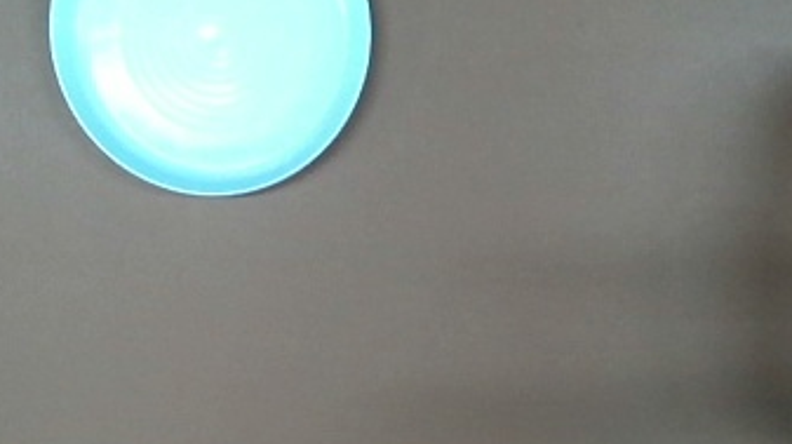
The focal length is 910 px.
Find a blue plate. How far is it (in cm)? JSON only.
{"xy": [207, 29], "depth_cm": 53.5}
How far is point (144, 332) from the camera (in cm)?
57.0
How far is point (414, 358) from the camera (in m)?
0.578
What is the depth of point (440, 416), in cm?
58.5
